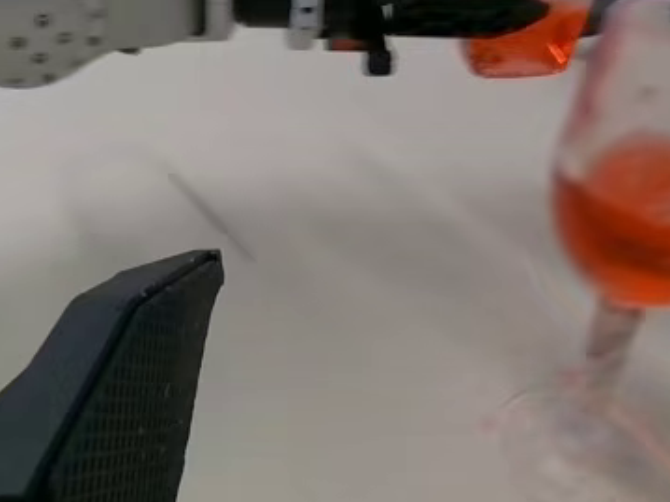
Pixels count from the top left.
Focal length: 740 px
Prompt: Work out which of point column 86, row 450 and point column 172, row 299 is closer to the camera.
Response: Point column 86, row 450

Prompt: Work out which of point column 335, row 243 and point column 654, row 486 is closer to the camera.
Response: Point column 654, row 486

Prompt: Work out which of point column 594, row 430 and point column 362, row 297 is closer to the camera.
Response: Point column 594, row 430

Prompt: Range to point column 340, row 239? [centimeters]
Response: About 39.7cm

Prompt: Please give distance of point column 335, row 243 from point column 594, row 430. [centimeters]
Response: About 16.4cm

